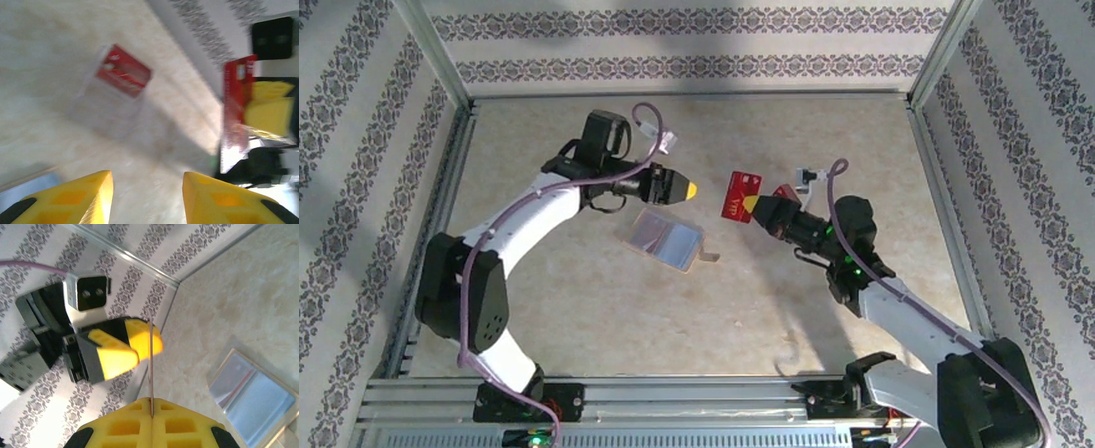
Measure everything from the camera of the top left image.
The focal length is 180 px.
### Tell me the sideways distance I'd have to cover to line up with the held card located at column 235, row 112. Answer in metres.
Right 0.07 m

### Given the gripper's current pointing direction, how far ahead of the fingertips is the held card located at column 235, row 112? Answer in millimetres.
56 mm

